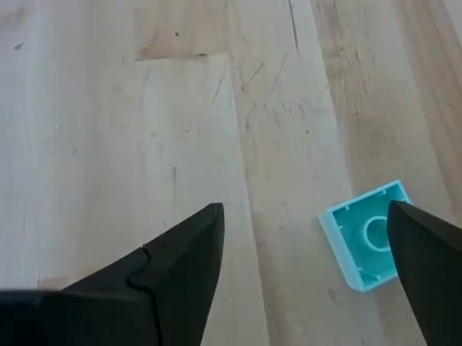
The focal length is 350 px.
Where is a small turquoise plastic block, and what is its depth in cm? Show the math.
Location: (354, 222)
Endpoints: (358, 197), (394, 277)
Apparent size = sqrt((394 - 358)^2 + (277 - 197)^2) = 88 px
True size: about 3.1 cm
Depth = focal length * true size / apparent size = 350 * 3.1 / 88 = 12.3 cm
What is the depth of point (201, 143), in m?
0.16
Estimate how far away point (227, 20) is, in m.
0.18
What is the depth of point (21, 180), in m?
0.15
